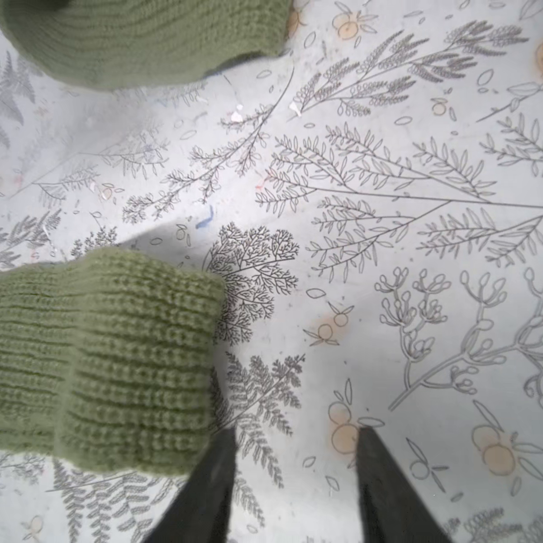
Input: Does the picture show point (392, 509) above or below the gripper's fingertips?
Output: below
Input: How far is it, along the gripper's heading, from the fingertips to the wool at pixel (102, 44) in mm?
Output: 192 mm
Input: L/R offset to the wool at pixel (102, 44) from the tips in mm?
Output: left: 137 mm
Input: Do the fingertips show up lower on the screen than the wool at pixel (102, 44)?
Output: yes
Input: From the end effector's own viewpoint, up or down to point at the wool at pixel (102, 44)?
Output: up
